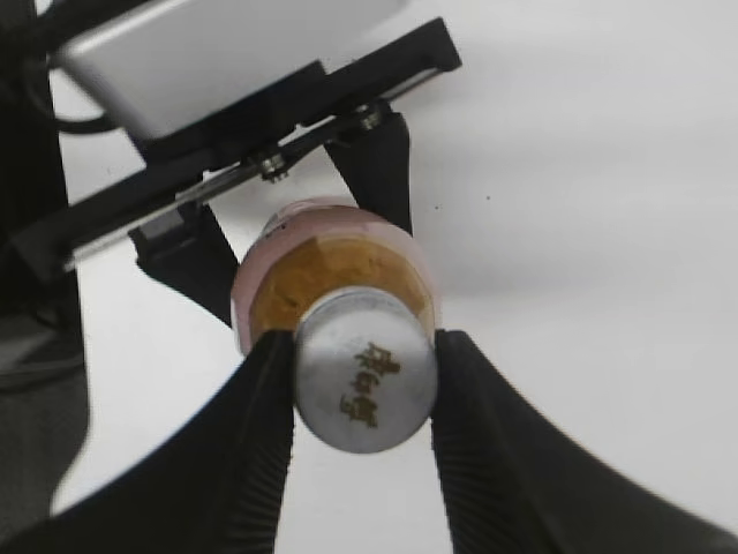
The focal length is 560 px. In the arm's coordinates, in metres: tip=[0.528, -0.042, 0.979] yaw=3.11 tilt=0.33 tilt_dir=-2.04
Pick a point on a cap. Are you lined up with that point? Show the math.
Cap: pixel (366, 386)
Where the gripper would land: (366, 374)
Gap right in the image ≈ -0.004 m
Gap up in the image ≈ 0.007 m (measured in the arm's xy plane; from this camera angle, the point appears below the landing spot)
Image right, in the arm's axes = (cos(yaw), sin(yaw)) = (cos(3.11), sin(3.11)) = (-1.000, 0.032)
Image up, in the arm's axes = (-sin(yaw), cos(yaw)) = (-0.032, -1.000)
Move = gap right · image right + gap up · image up = -0.004 · (-1.000, 0.032) + 0.007 · (-0.032, -1.000) = (0.004, -0.007) m
Target = tip + move = (0.528, -0.042) + (0.004, -0.007) = (0.532, -0.049) m
Length of the move = √(0.004² + (-0.007)²) = 0.008 m
Lined up (within 0.02 m)? 0.008 < 0.02, so yes
